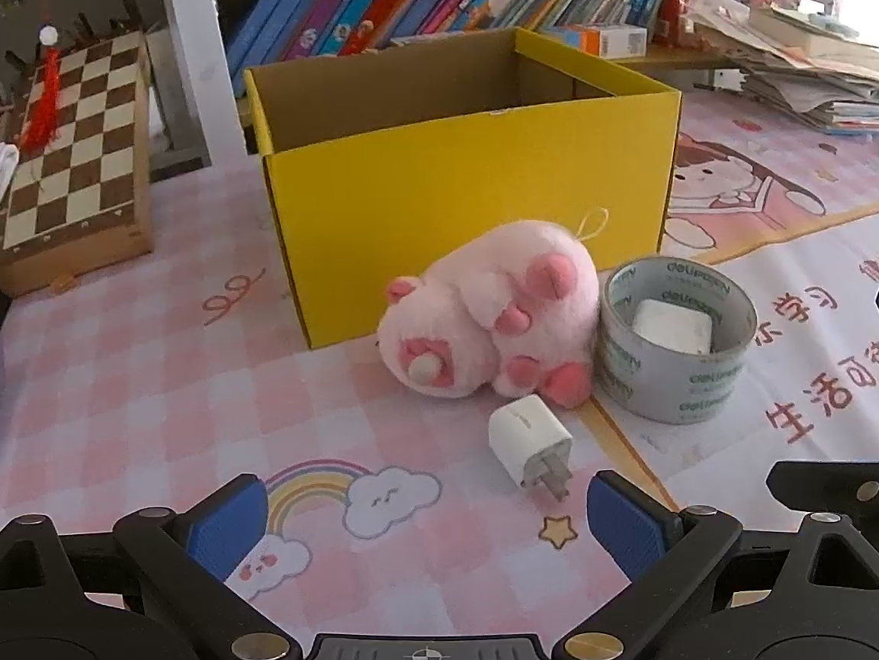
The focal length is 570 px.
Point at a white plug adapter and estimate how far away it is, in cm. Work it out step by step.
Pixel: (531, 440)
Edge pixels: (504, 404), (567, 494)
Span in pixels = sqrt((567 - 504)**2 + (494 - 404)**2) = 110 px
Actual span ~ 4.8 cm
Distance = focal length * actual span / span in pixels = 570 * 4.8 / 110 = 24.9 cm
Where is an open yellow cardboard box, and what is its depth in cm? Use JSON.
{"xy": [466, 198], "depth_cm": 28.7}
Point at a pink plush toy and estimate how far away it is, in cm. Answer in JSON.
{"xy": [489, 313], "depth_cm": 24.6}
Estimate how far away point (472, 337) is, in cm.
25.2
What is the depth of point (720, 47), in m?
0.59
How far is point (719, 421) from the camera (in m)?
0.26
